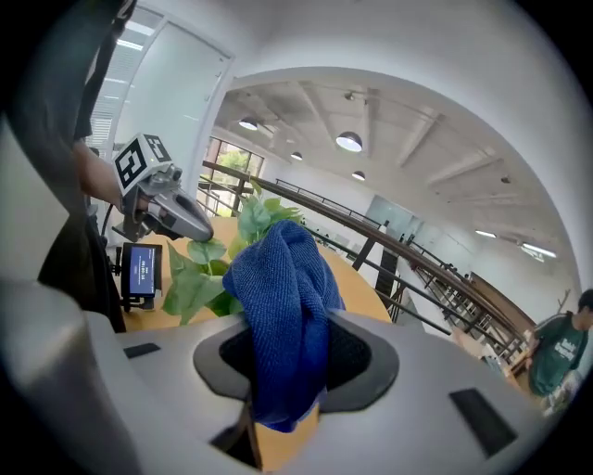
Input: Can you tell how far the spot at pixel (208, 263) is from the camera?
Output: About 7.4 in.
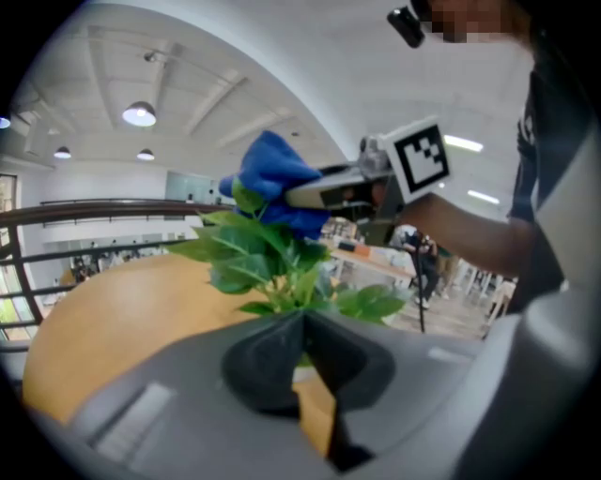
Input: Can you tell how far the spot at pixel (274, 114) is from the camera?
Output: About 108.7 in.
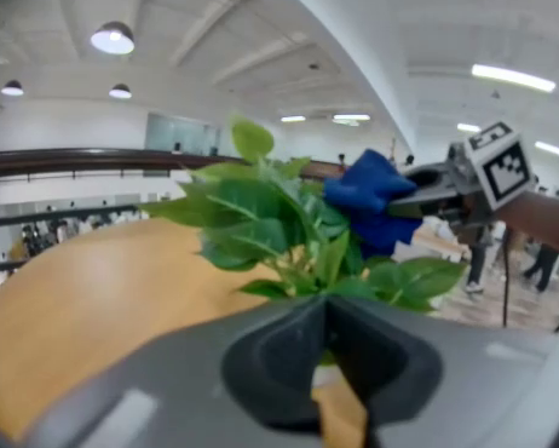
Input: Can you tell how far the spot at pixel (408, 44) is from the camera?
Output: About 69.5 in.
